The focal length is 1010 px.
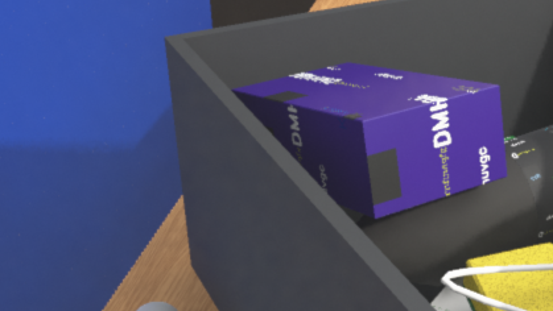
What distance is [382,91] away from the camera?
723 millimetres

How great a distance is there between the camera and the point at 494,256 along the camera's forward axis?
26.83 inches

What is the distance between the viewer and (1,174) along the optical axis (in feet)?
4.050

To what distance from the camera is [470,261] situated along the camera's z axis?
67.9cm

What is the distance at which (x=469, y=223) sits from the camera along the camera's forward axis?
71.6 centimetres

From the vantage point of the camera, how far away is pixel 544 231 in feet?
2.425

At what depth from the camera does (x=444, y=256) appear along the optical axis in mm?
715

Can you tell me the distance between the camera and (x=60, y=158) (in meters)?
1.377

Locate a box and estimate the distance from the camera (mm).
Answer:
[384,133], 651 mm

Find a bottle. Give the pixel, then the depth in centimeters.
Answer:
[533, 194], 72.9 centimeters
